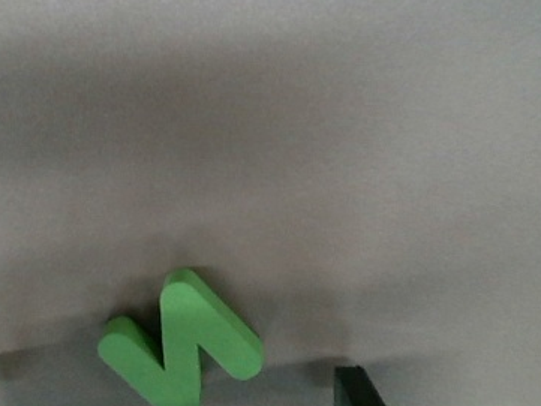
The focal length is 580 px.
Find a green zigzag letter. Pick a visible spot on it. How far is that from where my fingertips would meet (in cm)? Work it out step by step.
Where the fingertips would meet: at (164, 378), depth ≈ 16.4 cm
Green zigzag letter: at (197, 318), depth ≈ 13.6 cm
Forward = object depth - fingertip depth = 13.6 - 16.4 = -2.8 cm
Right of the fingertips ≈ 1.0 cm
Down from the fingertips ≈ -2.4 cm
Straight-line distance = √(forward² + right² + down²) = √((-2.8)² + 1.0² + (-2.4)²) = 3.8 cm
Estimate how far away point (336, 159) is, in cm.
13.2
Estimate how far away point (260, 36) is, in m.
0.124
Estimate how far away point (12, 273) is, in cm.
14.1
